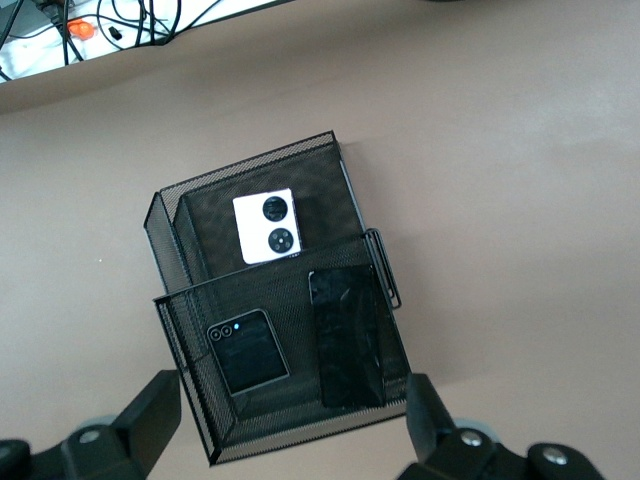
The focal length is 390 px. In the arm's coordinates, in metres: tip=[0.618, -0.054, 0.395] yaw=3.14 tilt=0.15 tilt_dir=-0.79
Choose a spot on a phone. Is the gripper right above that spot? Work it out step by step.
Phone: at (343, 299)
Where the gripper would land: (336, 294)
Error right in the image ≈ 0.008 m
Error up in the image ≈ -0.005 m
Image right, in the arm's axes = (cos(yaw), sin(yaw)) = (cos(3.14), sin(3.14)) = (-1.000, 0.002)
Image up, in the arm's axes = (-sin(yaw), cos(yaw)) = (-0.002, -1.000)
Move = error right × image right + error up × image up = 0.008 × (-1.000, 0.002) + (-0.005) × (-0.002, -1.000) = (-0.008, 0.005) m
New position = tip + move = (0.618, -0.054) + (-0.008, 0.005) = (0.610, -0.049) m
Distance to move = √((-0.008)² + 0.005²) = 0.009 m
Lined up (within 0.02 m)? 0.009 < 0.02, so yes
